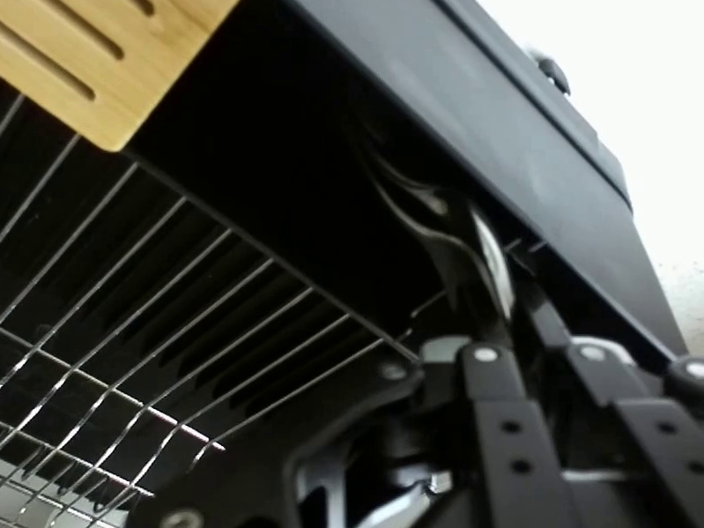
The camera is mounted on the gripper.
(1) Work out whether pixel (365, 85) or pixel (652, 275) is the more distant one.
Solution: pixel (652, 275)
(2) Tell me how far into the scene pixel (139, 33) sits, measured from the camera. In centimetres, please. Roughly is fine. Just the number.
Solution: 14
(3) Is pixel (542, 392) out past 8.2 cm from the camera? Write 1 for yes and 0 for no.
Solution: 1
